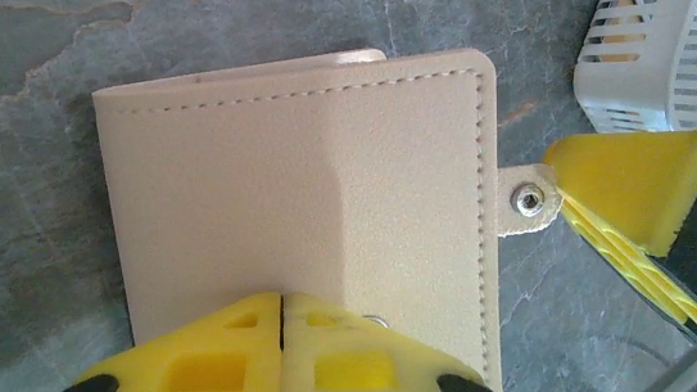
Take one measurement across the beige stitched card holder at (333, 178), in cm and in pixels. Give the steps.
True span ≈ 7.0 cm
Edges: (114, 226), (495, 220)
Span in pixels = √((495 - 114)² + (226 - 220)²) = 381 px
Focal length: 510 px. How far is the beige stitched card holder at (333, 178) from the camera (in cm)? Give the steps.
Depth = focal length × true span / span in pixels = 510 × 7.0 / 381 = 9.4 cm
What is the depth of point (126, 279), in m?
0.095
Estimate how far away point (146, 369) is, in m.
0.066
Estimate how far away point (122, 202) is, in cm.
9.0
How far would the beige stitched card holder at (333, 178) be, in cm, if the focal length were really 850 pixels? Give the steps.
Depth = focal length × true span / span in pixels = 850 × 7.0 / 381 = 15.6 cm
